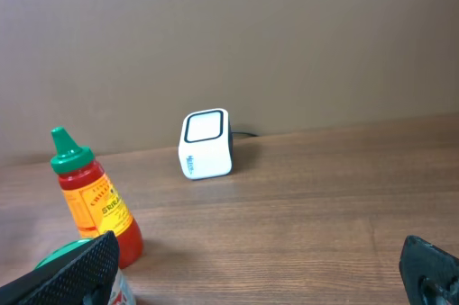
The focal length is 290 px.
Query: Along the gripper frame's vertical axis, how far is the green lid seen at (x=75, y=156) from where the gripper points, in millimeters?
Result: 68 down
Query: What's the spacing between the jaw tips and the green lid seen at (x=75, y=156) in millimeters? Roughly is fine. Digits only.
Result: 284
